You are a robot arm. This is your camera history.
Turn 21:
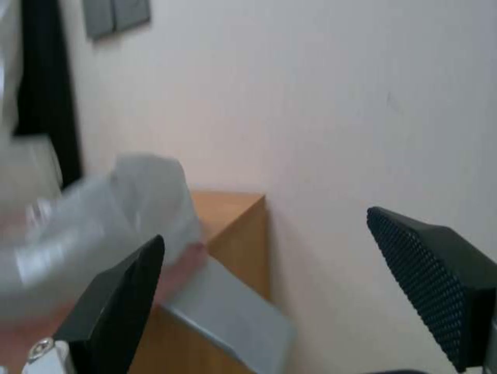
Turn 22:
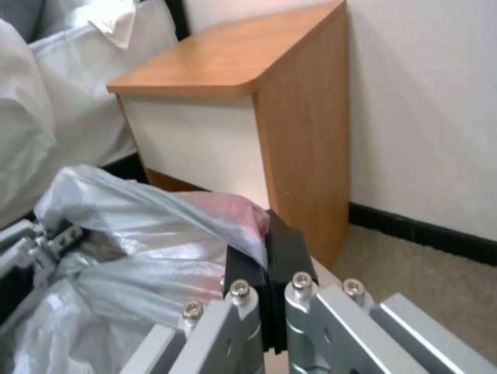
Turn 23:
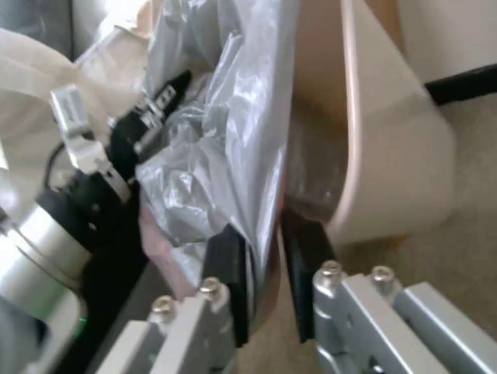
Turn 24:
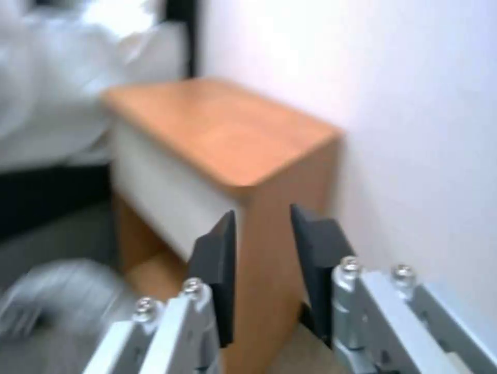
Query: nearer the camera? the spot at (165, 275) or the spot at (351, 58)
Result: The spot at (351, 58).
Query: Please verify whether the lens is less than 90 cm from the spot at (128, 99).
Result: Yes.
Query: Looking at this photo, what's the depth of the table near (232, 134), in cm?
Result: About 40.8 cm.
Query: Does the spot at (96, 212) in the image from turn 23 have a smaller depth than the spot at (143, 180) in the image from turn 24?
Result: Yes.
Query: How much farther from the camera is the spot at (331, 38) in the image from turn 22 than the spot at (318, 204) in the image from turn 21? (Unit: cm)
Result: 8.0 cm.
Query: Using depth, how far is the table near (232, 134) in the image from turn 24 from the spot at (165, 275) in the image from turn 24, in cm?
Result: About 41.7 cm.
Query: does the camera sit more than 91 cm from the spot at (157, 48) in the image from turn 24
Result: No.
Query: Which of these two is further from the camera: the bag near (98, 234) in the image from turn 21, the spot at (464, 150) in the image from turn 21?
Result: The spot at (464, 150) in the image from turn 21.
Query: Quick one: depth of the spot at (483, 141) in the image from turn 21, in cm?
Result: About 26.8 cm.
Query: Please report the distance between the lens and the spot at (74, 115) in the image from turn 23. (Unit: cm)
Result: About 24.3 cm.
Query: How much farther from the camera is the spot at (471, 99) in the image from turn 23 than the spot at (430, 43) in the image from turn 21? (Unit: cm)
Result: 26.2 cm.
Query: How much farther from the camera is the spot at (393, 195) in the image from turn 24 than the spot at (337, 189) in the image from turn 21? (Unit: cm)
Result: 14.1 cm.
